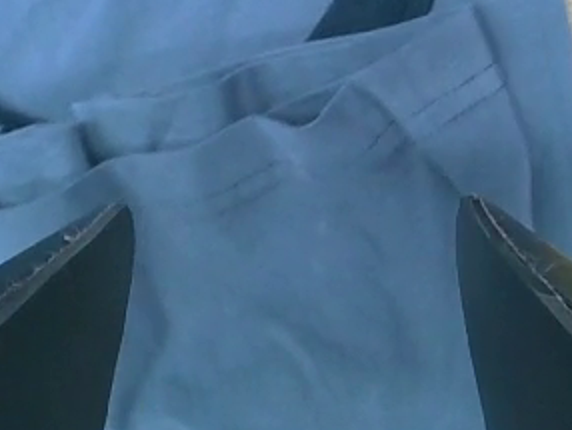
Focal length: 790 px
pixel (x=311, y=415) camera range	9.9 inches.
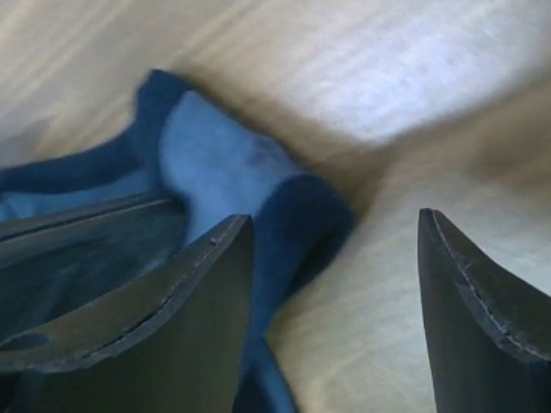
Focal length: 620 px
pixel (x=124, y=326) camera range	3.3 inches.
